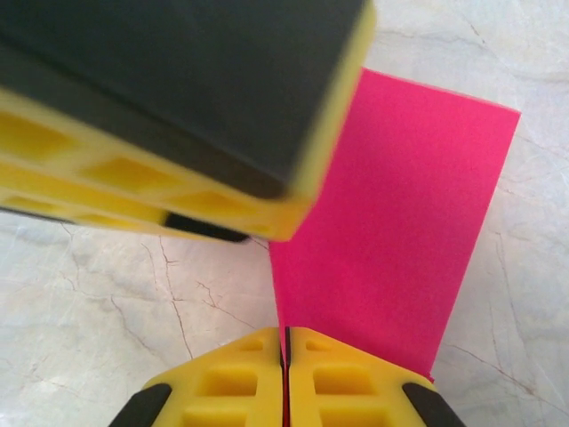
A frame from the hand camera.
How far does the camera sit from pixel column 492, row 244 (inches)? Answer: About 5.5 in.
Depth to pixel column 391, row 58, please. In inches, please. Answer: About 7.7 in from the camera.
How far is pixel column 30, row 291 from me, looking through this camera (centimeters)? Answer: Estimated at 12.1 cm.
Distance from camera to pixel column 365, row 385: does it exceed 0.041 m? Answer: yes
